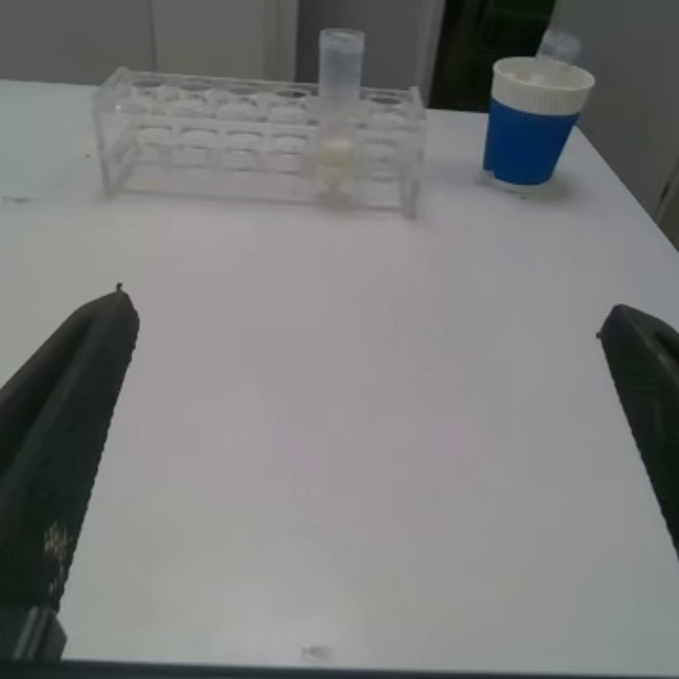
Side to side, the width of the paper cup is about 6 cm.
The longest measurement of the paper cup is around 10 cm.
The paper cup is at a depth of 45 cm.
